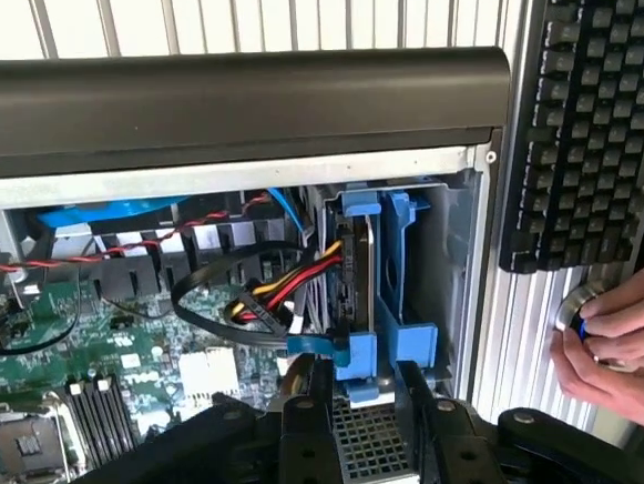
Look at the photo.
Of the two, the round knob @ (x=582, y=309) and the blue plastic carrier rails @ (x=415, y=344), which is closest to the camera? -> blue plastic carrier rails
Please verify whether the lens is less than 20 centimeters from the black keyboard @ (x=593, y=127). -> No.
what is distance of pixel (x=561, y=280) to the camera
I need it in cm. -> 43.0
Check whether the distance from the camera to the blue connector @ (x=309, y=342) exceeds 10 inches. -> No.
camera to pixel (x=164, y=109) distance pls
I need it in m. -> 0.157
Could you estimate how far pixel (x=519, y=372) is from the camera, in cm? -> 46.4
